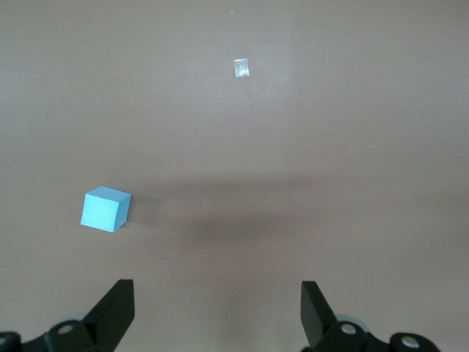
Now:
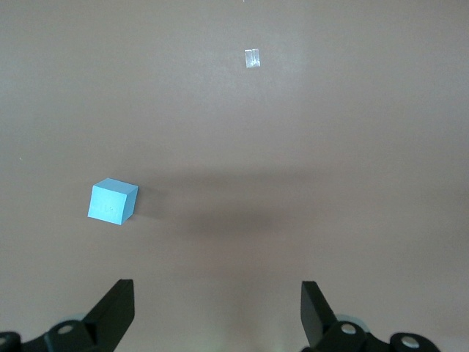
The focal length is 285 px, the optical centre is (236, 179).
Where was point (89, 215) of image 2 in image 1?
[82, 223]
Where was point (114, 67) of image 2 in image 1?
[107, 78]
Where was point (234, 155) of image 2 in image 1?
[225, 163]
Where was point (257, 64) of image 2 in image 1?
[246, 73]
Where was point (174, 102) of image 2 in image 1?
[166, 111]
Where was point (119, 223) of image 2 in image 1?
[112, 230]
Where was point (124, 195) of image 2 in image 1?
[117, 203]
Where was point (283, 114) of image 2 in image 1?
[272, 121]
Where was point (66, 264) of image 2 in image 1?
[60, 272]
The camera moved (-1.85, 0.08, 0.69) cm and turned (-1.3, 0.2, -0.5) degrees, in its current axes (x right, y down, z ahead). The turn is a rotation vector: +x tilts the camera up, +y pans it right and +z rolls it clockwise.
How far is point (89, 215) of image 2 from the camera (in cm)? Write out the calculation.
In image 1: (82, 223)
Lens distortion: small
Corrected for the turn = (82, 223) rotated by (1.3, -0.2, 0.5) degrees = (81, 215)
Shift in x = 81 - 89 = -8 px, too small to triangulate
Depth ~ 50.9 cm
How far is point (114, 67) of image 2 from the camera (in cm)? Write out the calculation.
In image 1: (107, 78)
Lens distortion: small
Corrected for the turn = (107, 78) rotated by (1.3, -0.2, 0.5) degrees = (106, 69)
Shift in x = 106 - 114 = -8 px, too small to triangulate
Depth ~ 50.3 cm
